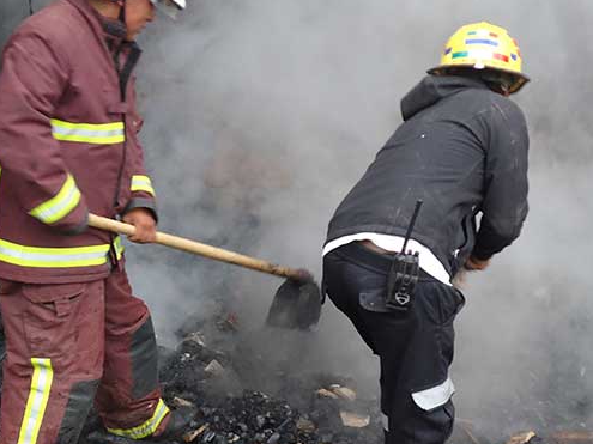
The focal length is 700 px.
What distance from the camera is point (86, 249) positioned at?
2.86m

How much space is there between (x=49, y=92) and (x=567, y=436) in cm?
329

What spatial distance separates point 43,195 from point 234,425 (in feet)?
6.06

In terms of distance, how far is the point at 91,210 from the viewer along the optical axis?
290 cm

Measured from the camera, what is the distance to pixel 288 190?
5847mm

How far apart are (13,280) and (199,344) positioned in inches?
75.9

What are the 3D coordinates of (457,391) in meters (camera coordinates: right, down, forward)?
(1.03, 1.09, 4.37)

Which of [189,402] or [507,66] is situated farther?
[189,402]

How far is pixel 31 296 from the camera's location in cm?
276

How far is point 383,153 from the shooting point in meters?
3.12

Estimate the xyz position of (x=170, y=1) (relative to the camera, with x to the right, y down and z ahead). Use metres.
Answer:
(-0.51, -0.90, 2.92)

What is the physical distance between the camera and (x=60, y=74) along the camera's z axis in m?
2.59

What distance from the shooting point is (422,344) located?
2824 millimetres

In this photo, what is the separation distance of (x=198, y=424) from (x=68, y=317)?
1.29 meters

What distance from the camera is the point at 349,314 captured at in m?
3.05

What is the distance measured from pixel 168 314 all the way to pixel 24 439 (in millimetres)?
2228

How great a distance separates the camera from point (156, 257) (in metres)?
5.47

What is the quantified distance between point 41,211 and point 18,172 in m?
0.17

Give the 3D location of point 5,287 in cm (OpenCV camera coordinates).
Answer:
(-114, 26, 282)

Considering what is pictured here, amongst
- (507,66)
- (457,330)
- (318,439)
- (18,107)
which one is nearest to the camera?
(18,107)

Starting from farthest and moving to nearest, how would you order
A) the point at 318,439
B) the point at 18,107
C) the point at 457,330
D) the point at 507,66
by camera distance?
the point at 457,330 → the point at 318,439 → the point at 507,66 → the point at 18,107

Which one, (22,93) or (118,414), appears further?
(118,414)

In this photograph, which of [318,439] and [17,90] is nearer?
[17,90]
